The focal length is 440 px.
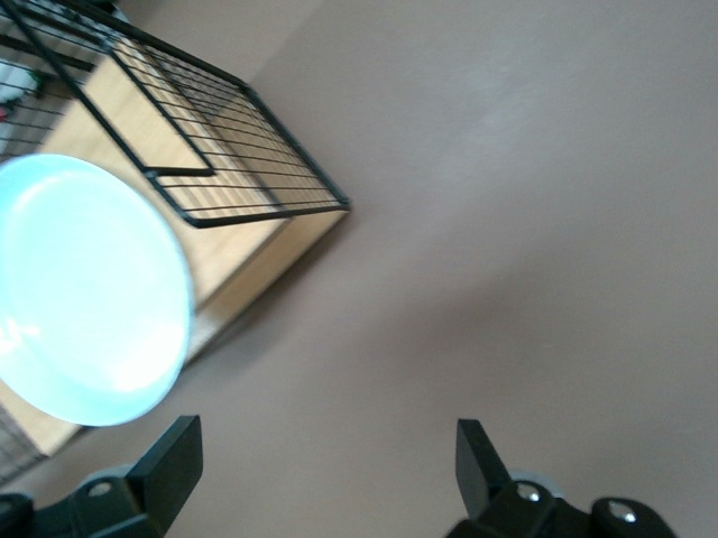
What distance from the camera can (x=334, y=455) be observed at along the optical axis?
18.67 inches

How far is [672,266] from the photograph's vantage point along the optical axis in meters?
0.360

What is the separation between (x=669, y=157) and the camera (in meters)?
0.347

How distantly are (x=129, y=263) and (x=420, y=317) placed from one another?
0.839ft

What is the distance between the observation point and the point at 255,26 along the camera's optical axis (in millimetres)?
408

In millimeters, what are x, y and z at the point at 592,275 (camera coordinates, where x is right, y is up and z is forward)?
(201, -4, 376)

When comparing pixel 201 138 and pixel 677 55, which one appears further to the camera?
pixel 677 55

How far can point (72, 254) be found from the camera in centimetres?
29.7

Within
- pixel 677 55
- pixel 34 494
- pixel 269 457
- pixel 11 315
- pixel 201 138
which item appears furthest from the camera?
pixel 34 494

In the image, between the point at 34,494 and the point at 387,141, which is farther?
the point at 34,494

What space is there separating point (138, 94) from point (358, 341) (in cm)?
28.6

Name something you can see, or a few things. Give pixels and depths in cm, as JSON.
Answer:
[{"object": "plate", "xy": [84, 291], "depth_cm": 30.0}]

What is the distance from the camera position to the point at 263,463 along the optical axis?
1.640 ft

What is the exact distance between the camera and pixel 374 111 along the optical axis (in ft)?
1.304

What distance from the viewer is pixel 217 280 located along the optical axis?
281 mm

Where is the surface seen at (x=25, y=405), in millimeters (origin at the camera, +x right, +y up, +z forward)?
(-263, -105, 336)

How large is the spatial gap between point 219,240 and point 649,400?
1.270ft

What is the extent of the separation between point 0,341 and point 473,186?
1.279 ft
